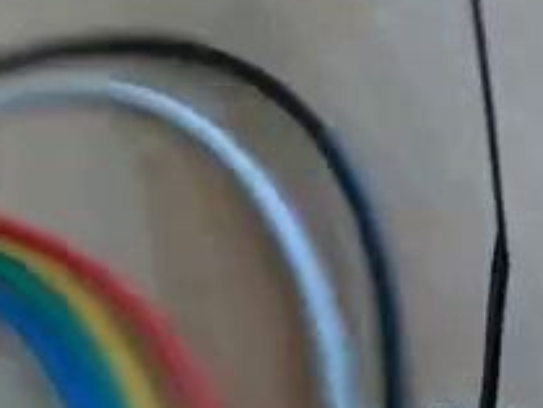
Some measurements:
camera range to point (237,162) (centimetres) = 20
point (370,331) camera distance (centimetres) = 16
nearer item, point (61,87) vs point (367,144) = point (367,144)
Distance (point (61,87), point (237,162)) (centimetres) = 9
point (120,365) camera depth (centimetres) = 18
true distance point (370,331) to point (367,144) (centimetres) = 5
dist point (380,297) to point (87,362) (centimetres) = 7
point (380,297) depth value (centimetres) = 16
